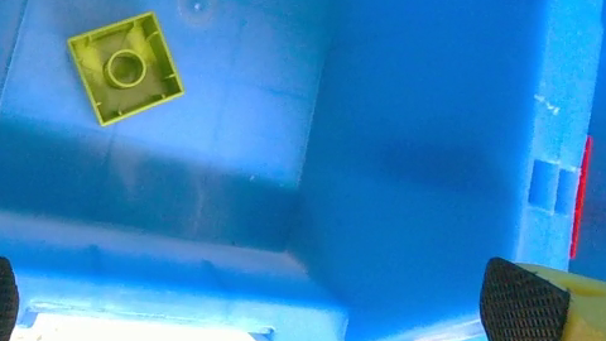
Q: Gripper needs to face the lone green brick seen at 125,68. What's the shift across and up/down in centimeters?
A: Left by 4.6 cm, up by 0.3 cm
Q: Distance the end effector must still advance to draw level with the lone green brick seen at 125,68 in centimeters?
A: Around 9.9 cm
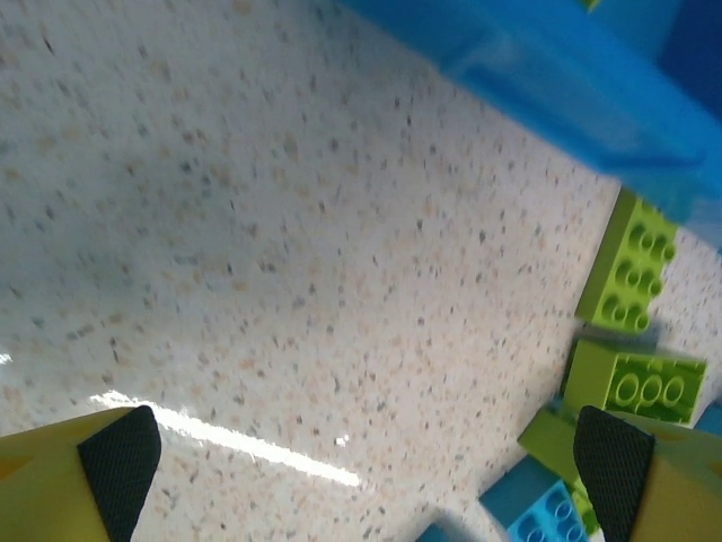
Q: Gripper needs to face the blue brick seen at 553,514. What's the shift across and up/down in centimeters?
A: Right by 7.9 cm, down by 10.3 cm
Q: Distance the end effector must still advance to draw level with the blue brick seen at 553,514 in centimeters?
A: Around 5.1 cm
